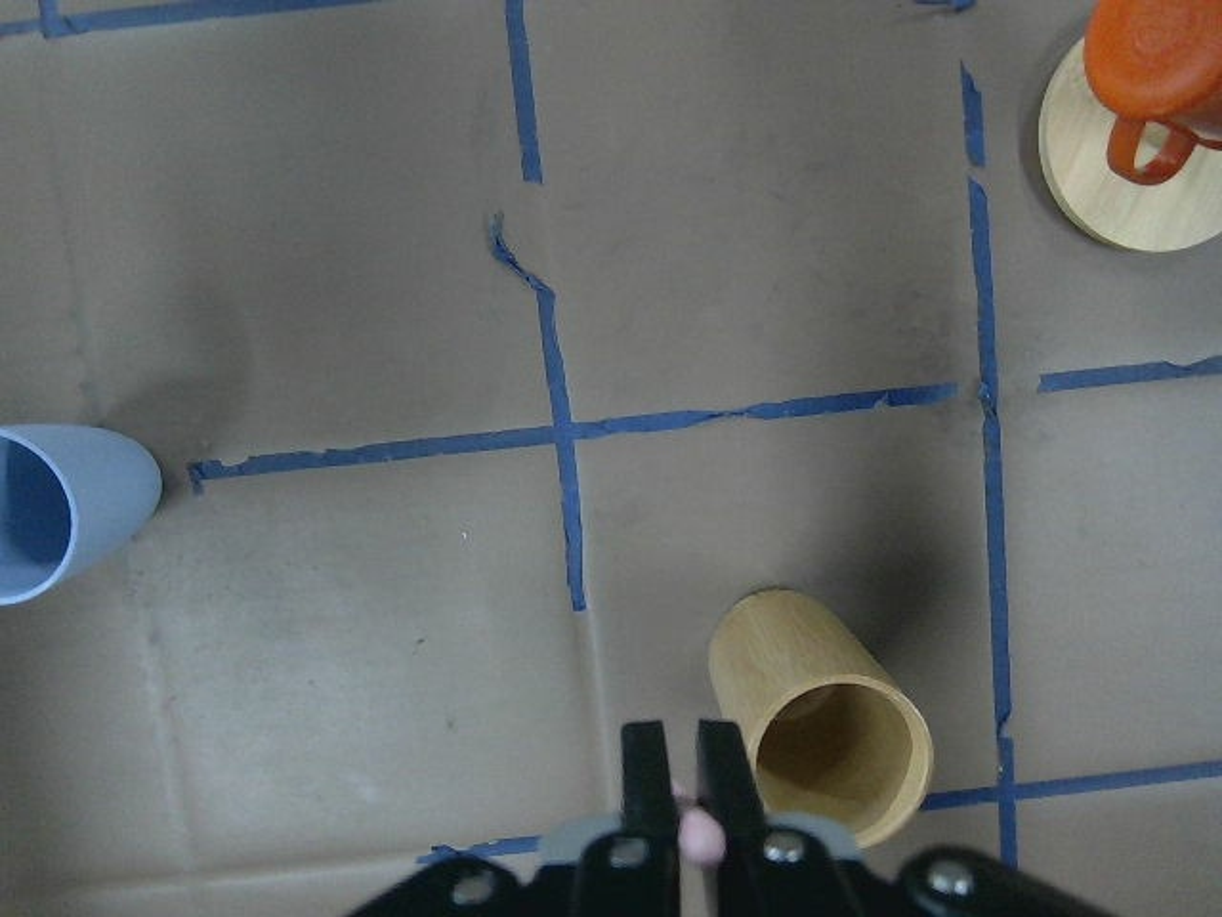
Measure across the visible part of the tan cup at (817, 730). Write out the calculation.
Actual size ≈ 13.8 cm
Endpoints: (724, 619), (899, 826)
Apparent size = √((899 - 724)² + (826 - 619)²) = 271 px
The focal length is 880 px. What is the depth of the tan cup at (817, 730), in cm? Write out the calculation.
Depth = focal length × actual size / apparent size = 880 × 13.8 / 271 = 44.8 cm
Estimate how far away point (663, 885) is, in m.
0.106
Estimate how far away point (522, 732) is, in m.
0.512
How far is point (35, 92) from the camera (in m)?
0.460
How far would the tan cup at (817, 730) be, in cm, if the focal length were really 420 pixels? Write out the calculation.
Depth = focal length × actual size / apparent size = 420 × 13.8 / 271 = 21.4 cm
